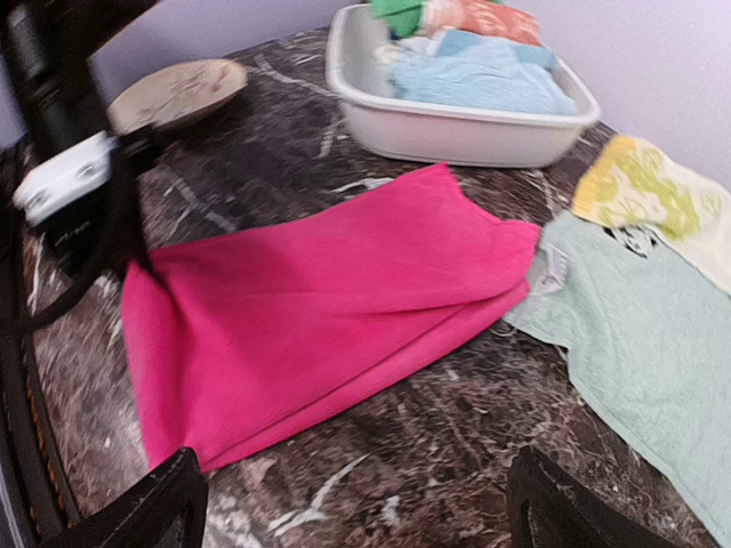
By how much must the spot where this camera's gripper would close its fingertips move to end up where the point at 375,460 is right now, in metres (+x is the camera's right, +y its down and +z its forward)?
(0.011, 0.055, 0.116)

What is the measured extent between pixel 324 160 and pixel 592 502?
1.185ft

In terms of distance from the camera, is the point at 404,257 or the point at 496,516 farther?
the point at 404,257

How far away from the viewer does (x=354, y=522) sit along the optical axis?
0.187 meters

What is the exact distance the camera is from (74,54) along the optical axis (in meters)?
0.139

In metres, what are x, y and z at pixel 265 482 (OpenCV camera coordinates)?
(-0.051, 0.119, 0.200)

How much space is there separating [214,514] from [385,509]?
98 millimetres

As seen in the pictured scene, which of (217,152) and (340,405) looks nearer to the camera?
(340,405)

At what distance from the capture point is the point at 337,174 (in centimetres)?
36.1

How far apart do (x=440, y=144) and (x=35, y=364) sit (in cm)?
39.5

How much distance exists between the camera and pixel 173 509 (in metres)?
0.075

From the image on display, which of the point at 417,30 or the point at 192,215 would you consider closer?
the point at 192,215

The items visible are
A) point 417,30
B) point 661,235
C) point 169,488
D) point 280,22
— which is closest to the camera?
point 169,488

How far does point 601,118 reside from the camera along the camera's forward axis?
1.551ft

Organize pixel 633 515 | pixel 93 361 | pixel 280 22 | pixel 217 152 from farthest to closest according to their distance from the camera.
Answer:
pixel 280 22 → pixel 217 152 → pixel 93 361 → pixel 633 515

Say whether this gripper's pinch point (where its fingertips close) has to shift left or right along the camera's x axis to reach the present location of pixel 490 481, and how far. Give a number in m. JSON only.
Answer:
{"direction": "right", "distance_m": 0.079}

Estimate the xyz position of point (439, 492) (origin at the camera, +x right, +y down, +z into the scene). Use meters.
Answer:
(0.048, 0.124, 0.196)

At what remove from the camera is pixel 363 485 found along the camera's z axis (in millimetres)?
200

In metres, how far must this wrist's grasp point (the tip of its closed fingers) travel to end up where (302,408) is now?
0.132

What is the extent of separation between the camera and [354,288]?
0.263 meters

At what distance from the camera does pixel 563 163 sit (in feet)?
1.256

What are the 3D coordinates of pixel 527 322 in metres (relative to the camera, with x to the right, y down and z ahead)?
(0.123, 0.034, 0.259)

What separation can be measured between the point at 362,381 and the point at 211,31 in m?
0.651

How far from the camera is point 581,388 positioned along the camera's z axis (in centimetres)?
22.8

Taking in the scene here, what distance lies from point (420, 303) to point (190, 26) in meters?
0.618

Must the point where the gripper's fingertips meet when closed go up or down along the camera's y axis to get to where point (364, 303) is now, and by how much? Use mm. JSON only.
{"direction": "up", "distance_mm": 34}

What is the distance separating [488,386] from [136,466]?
23.1 cm
